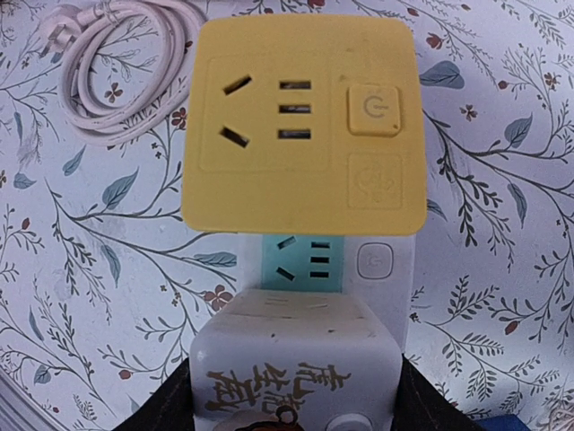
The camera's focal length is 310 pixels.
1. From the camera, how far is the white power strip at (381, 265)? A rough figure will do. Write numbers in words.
One hundred twenty-five millimetres
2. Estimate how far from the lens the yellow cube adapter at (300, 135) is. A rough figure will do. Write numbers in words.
Seventy millimetres
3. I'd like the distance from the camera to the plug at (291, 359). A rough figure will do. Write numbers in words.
Seventy millimetres
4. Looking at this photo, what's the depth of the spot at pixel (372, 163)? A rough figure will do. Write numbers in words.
Sixty-seven millimetres
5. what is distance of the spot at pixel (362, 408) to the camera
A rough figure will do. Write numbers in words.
Sixty-eight millimetres
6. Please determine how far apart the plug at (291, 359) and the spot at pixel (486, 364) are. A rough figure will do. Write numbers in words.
One hundred fifty-six millimetres
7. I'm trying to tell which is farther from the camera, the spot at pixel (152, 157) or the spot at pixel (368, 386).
The spot at pixel (152, 157)
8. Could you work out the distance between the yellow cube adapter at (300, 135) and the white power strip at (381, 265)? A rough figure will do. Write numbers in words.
Seventy-seven millimetres
